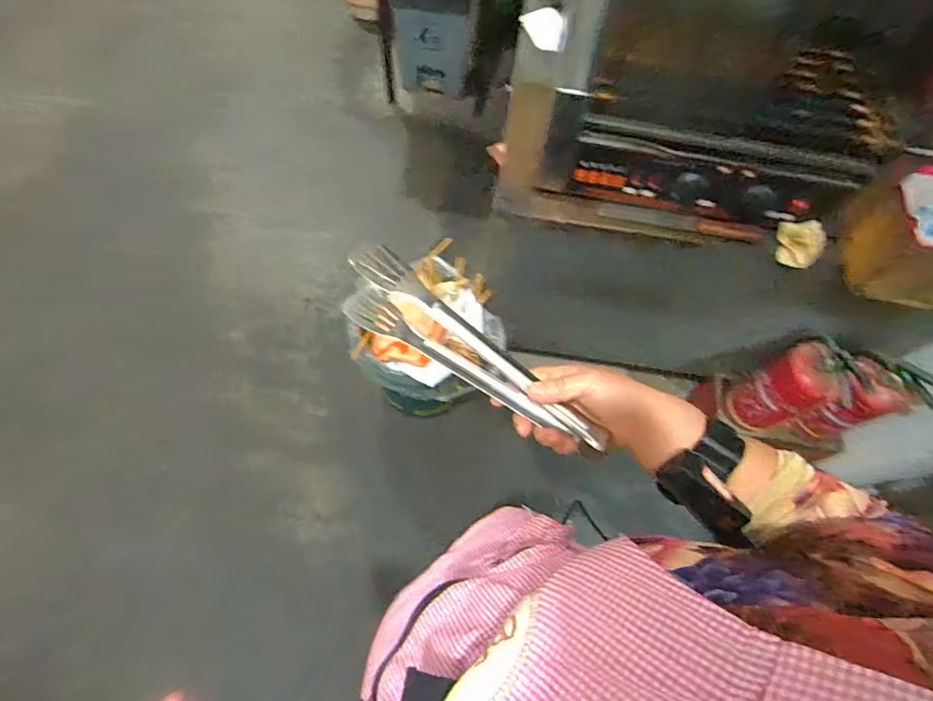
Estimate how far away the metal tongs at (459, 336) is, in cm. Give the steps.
Endpoints: (358, 252), (600, 450)
Actual size ~ 28.8 cm
Apparent size = sqrt((600 - 358)**2 + (450 - 252)**2) = 313 px
Focal length ~ 500 px
Depth = focal length * actual size / apparent size = 500 * 28.8 / 313 = 46.0 cm
